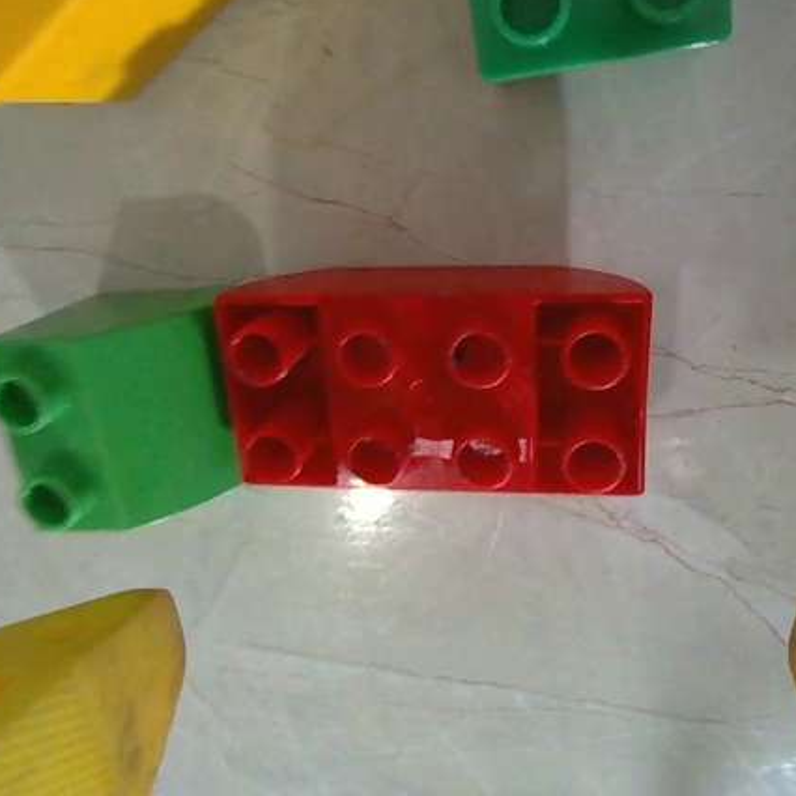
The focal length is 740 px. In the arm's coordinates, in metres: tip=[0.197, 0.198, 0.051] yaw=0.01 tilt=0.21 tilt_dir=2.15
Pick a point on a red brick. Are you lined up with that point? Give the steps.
Red brick: pixel (438, 382)
Going straight down, the gripper lands at: (509, 479)
Offset right in the picture ≈ -0.009 m
Offset up in the picture ≈ 0.025 m
Picture right, in the arm's axes = (cos(yaw), sin(yaw)) = (cos(0.01), sin(0.01)) = (1.000, 0.010)
Picture up, in the arm's axes = (-sin(yaw), cos(yaw)) = (-0.010, 1.000)
Move = offset right * picture right + offset up * picture up = -0.009 * (1.000, 0.010) + 0.025 * (-0.010, 1.000) = (-0.009, 0.025) m
New position = tip + move = (0.197, 0.198) + (-0.009, 0.025) = (0.188, 0.223) m
Distance to move = sqrt((-0.009)^2 + 0.025^2) = 0.027 m
Lined up (within 0.02 m)? 0.027 >= 0.02, so no
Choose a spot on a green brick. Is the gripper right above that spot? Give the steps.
Green brick: pixel (109, 406)
Going straight down, the gripper lands at: (509, 479)
Offset right in the picture ≈ -0.057 m
Offset up in the picture ≈ 0.023 m
Picture right, in the arm's axes = (cos(yaw), sin(yaw)) = (cos(0.01), sin(0.01)) = (1.000, 0.010)
Picture up, in the arm's axes = (-sin(yaw), cos(yaw)) = (-0.010, 1.000)
Move = offset right * picture right + offset up * picture up = -0.057 * (1.000, 0.010) + 0.023 * (-0.010, 1.000) = (-0.057, 0.022) m
New position = tip + move = (0.197, 0.198) + (-0.057, 0.022) = (0.140, 0.220) m
Distance to move = sqrt((-0.057)^2 + 0.022^2) = 0.061 m
Lined up (within 0.02 m)? 0.061 >= 0.02, so no
